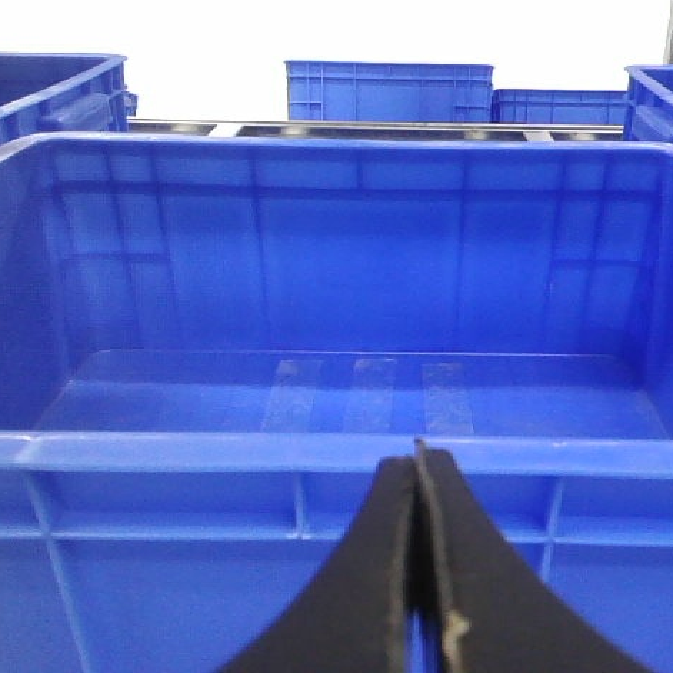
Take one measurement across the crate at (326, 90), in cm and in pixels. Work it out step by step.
Physical size ≈ 42.3 cm
Edges: (289, 90), (490, 93)
Size in pixels = √((490 − 289)² + (93 − 90)²) = 201 px
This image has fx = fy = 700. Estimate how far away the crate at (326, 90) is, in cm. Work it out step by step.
Depth = focal length × physical size ÷ size in pixels = 700 × 42.3 ÷ 201 = 147.3 cm
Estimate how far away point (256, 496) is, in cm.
19.2
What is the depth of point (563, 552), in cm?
20.2
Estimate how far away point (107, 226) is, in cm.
47.5
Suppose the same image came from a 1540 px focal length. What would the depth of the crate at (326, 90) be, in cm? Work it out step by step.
Depth = focal length × physical size ÷ size in pixels = 1540 × 42.3 ÷ 201 = 324.1 cm
